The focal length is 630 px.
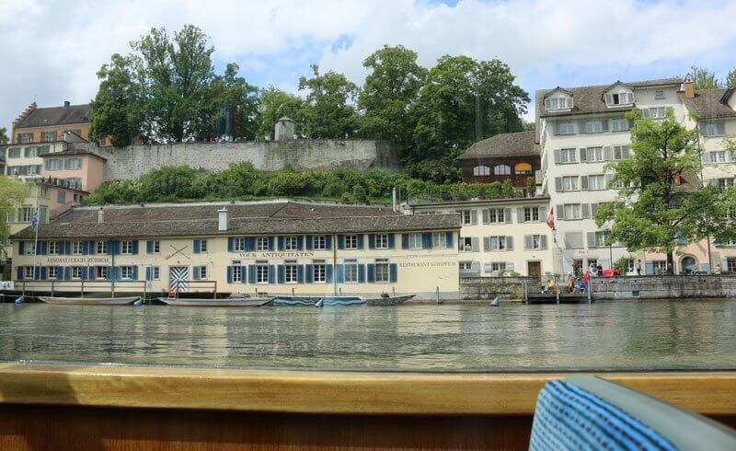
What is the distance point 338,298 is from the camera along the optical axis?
3316 centimetres

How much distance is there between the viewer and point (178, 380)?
1857mm

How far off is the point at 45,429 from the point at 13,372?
8.0 inches

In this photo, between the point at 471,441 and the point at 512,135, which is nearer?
the point at 471,441

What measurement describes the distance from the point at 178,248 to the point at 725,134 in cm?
3650

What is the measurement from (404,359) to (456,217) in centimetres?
2848

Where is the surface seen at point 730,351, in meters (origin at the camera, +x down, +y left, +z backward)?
(1.94, -5.60, -9.80)

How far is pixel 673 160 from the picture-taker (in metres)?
32.3

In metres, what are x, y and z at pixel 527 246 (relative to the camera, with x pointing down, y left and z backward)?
(1.42, -10.95, -43.47)

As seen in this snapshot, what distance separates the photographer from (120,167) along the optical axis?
204 feet

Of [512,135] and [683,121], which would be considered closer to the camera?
[683,121]

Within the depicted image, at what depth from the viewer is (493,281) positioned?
35875mm

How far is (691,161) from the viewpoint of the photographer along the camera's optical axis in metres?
32.2

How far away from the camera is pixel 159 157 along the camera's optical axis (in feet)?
203

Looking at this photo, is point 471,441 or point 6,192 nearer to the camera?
point 471,441

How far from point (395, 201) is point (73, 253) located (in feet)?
71.4

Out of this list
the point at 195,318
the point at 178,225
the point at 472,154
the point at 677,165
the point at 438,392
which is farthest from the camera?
the point at 472,154

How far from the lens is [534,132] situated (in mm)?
55031

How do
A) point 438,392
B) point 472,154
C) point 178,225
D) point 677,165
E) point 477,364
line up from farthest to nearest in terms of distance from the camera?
point 472,154 → point 178,225 → point 677,165 → point 477,364 → point 438,392

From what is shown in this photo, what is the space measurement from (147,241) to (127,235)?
4.36 feet

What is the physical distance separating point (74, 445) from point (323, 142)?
2294 inches

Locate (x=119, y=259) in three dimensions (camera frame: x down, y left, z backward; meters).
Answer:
(2.10, 15.54, -39.56)

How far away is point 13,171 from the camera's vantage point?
64.1 m
